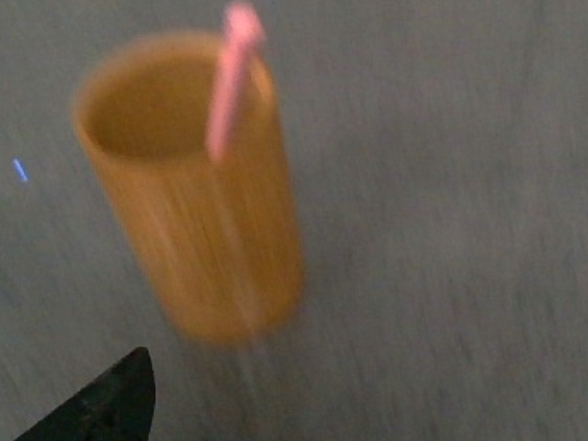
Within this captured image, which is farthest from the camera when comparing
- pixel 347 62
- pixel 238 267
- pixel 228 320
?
pixel 347 62

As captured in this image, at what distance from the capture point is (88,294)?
37.3 cm

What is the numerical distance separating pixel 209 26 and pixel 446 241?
0.876 feet

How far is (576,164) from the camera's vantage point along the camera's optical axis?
0.405 meters

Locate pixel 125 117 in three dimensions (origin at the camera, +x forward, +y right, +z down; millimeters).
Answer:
(294, -70, -44)

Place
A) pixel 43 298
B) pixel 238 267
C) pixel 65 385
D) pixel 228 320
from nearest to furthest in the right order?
pixel 238 267 → pixel 228 320 → pixel 65 385 → pixel 43 298

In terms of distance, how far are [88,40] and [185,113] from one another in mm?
260

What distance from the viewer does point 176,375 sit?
0.336 meters

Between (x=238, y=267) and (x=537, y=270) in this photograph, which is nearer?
(x=238, y=267)

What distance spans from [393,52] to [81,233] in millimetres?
249

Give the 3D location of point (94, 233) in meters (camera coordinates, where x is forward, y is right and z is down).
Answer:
(0.400, -0.112, 0.007)

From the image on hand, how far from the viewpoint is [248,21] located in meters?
0.178

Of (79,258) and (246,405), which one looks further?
(79,258)

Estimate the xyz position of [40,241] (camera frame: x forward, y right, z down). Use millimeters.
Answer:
(401, -142, 12)

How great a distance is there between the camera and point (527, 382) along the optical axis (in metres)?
0.316

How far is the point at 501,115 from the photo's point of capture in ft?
1.439

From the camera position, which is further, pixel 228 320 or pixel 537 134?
pixel 537 134

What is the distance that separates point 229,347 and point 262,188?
10.3 centimetres

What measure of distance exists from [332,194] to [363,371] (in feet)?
0.388

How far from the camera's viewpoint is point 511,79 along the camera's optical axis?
0.461 metres

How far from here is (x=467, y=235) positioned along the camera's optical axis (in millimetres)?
378

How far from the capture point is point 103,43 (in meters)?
0.522

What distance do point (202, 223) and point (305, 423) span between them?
0.114 m
